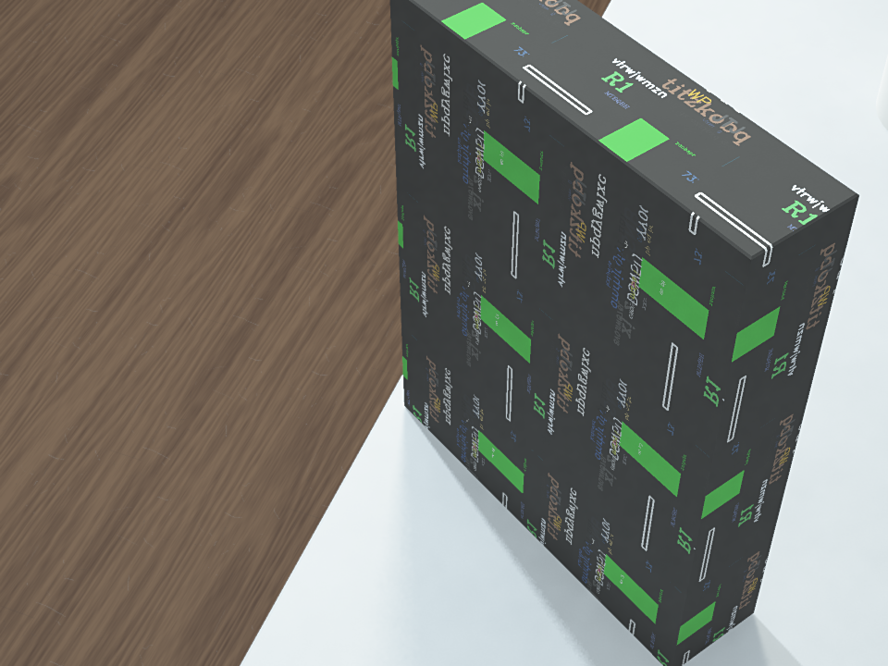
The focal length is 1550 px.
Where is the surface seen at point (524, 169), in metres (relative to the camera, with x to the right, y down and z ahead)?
(0.032, -0.065, 0.614)

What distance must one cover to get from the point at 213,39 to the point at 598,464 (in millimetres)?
2019

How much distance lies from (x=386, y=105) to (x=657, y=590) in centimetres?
182.9

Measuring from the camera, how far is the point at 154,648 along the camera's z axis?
1.761 m

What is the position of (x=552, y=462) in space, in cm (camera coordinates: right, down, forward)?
(5.0, 5.9, 71.2)

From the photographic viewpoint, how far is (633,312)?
0.597 metres

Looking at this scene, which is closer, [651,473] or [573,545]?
[651,473]

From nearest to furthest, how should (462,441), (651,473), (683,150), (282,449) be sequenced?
1. (683,150)
2. (651,473)
3. (462,441)
4. (282,449)

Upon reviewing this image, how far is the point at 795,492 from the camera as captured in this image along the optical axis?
0.785 metres

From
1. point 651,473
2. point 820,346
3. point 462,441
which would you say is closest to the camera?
point 820,346

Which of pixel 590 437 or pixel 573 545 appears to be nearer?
pixel 590 437

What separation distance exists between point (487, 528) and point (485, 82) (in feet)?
0.835

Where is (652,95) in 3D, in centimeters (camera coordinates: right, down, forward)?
(7.9, -8.9, 58.2)

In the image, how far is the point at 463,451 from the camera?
2.588 feet

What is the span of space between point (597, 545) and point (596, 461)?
5.6 centimetres

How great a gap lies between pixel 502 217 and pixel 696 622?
20.5 cm

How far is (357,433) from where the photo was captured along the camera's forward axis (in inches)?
77.93

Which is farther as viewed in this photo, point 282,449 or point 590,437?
point 282,449

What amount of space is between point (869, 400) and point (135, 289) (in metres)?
1.492

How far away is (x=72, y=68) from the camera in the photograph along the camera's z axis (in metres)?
2.513

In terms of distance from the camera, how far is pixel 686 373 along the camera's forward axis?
1.921 ft

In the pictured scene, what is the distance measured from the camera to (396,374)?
204.9 centimetres

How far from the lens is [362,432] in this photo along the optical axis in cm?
198.0
